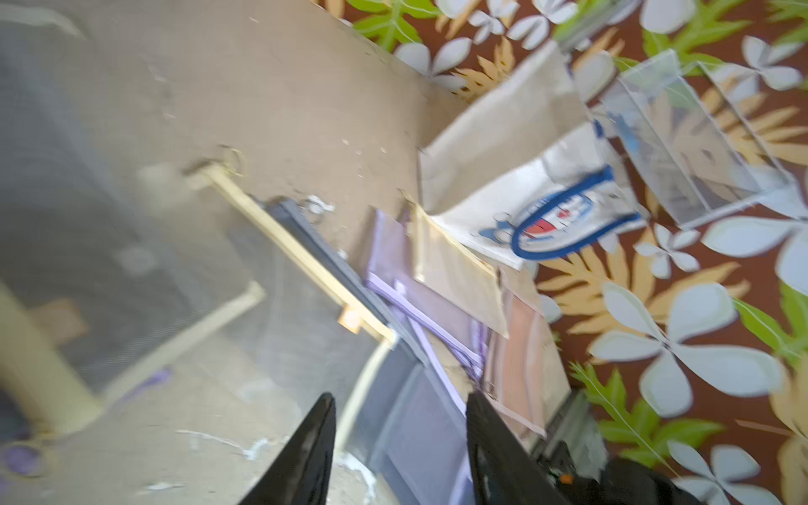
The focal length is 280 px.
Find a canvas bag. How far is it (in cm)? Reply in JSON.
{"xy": [526, 193], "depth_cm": 39.5}
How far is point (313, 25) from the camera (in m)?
0.416
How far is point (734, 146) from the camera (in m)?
0.498
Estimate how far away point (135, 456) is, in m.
0.167
